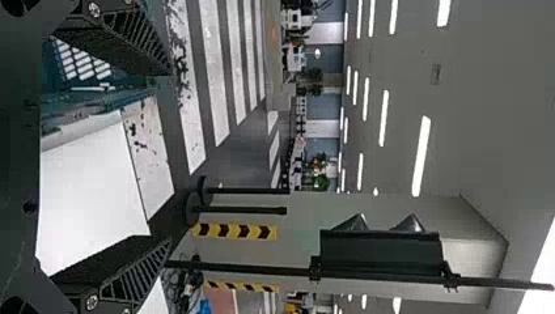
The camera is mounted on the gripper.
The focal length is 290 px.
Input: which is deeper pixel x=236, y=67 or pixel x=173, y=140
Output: pixel x=236, y=67
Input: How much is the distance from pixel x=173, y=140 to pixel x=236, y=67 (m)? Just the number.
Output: 2.09
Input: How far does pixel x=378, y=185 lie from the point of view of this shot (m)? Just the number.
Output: 6.59
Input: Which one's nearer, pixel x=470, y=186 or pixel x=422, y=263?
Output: pixel x=422, y=263
